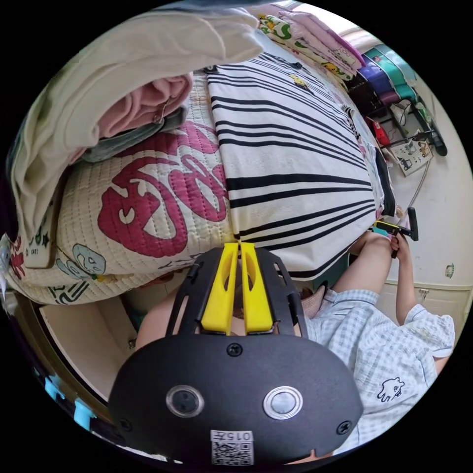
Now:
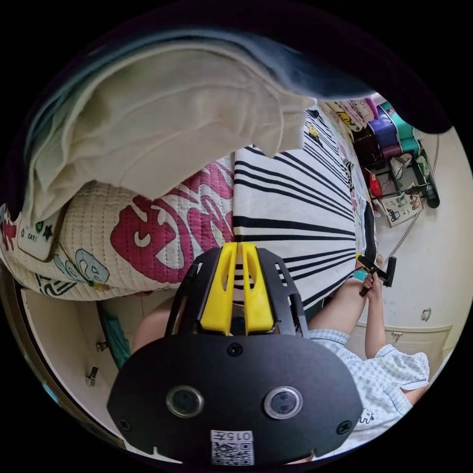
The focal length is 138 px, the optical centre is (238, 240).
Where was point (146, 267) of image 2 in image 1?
[137, 243]
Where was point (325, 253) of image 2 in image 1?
[343, 207]
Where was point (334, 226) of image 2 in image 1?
[347, 176]
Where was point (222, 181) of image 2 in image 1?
[203, 138]
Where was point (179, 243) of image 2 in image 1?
[165, 210]
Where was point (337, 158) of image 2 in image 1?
[334, 105]
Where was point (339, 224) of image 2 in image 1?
[352, 173]
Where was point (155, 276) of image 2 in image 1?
[149, 251]
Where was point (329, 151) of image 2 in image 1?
[323, 99]
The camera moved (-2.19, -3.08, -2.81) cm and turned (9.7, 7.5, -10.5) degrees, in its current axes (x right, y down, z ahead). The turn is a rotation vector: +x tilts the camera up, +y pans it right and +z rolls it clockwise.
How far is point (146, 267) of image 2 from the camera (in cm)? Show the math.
In image 1: (137, 243)
Lens distortion: too large to triangulate
Estimated depth ≈ 14.6 cm
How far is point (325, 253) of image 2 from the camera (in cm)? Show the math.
In image 1: (343, 207)
Lens distortion: too large to triangulate
Estimated depth ≈ 34.2 cm
